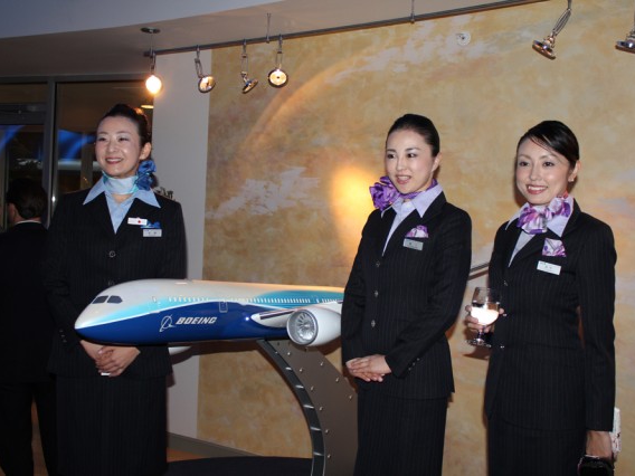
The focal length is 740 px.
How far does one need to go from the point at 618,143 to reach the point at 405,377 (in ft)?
5.83

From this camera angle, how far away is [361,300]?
279 cm

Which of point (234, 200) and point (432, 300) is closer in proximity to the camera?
point (432, 300)

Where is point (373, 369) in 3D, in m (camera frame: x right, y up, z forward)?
(0.19, -0.45, 2.53)

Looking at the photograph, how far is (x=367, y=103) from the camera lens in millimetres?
4359

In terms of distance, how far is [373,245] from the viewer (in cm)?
271

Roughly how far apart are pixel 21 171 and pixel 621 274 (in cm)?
562

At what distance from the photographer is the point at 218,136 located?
502cm

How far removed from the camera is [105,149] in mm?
2799

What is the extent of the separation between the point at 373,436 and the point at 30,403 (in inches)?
90.5

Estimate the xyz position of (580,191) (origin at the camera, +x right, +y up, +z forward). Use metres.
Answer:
(1.29, 0.23, 3.61)

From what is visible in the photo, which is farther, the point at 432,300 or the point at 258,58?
the point at 258,58

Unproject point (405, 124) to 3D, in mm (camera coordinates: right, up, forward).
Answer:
(317, 410, 2662)

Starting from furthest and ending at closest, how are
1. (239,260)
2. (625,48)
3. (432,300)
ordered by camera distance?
(239,260)
(625,48)
(432,300)

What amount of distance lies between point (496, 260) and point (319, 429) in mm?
1327

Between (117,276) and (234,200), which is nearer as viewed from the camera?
(117,276)

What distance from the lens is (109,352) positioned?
262 centimetres

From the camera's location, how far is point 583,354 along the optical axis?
232 centimetres

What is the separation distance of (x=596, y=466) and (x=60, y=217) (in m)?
2.01

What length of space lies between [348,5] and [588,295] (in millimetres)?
2371

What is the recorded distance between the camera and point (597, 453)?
220cm

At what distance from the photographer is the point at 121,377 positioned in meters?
2.63

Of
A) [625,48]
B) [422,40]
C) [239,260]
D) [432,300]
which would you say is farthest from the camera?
[239,260]
